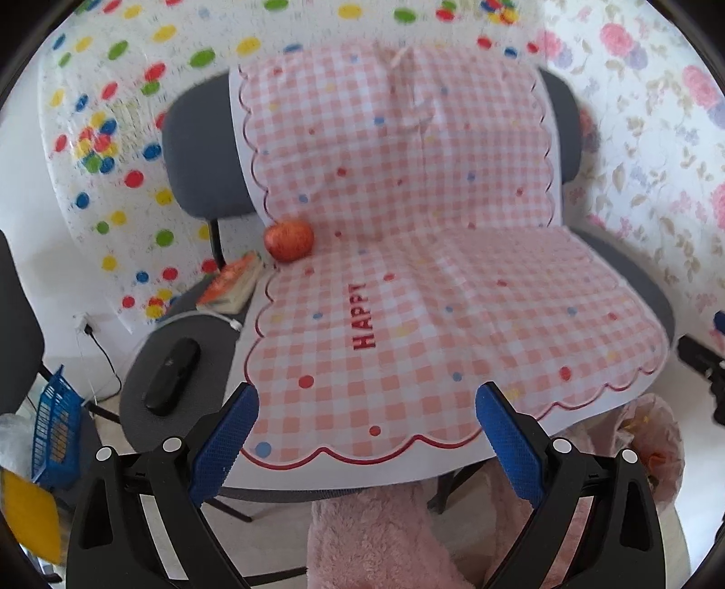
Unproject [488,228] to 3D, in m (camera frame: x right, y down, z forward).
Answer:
(0.228, -0.149, 0.466)

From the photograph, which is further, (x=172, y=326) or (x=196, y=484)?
(x=172, y=326)

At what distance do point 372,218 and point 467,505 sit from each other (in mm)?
647

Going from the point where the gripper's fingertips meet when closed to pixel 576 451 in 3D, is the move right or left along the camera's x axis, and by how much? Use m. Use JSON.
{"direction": "right", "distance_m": 0.063}

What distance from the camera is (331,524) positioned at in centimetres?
23.5

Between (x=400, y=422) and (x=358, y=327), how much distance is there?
119 millimetres

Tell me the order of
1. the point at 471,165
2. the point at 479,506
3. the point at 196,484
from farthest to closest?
1. the point at 479,506
2. the point at 471,165
3. the point at 196,484

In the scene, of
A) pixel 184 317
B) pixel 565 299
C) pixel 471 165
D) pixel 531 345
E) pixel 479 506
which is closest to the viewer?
pixel 531 345

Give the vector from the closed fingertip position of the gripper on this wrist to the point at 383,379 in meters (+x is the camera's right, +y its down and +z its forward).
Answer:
(0.016, 0.029, 0.115)

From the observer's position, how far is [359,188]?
0.413m

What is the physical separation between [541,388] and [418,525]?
197 mm

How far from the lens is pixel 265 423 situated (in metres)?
0.226

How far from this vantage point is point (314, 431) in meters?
0.217

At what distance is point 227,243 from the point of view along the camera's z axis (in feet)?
1.922

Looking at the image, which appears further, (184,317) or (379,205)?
(379,205)

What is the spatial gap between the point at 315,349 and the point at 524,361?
0.701 ft

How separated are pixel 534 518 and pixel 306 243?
0.439 m

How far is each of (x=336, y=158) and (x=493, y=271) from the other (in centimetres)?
28.1

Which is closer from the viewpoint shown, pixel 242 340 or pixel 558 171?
pixel 242 340

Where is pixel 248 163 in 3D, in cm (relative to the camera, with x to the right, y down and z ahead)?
(-18.5, -23.1, 37.3)

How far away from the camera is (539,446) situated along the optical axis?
0.065m

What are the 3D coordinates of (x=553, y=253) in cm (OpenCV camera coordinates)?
(32.1, -9.4, 39.0)

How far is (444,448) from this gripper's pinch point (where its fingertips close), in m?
0.122

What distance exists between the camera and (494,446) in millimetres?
89

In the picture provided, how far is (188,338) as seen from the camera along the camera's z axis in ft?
0.961

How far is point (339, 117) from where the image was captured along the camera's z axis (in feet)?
1.127

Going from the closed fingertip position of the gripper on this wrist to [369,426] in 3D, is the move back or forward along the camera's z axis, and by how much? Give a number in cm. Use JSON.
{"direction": "forward", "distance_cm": 8.4}
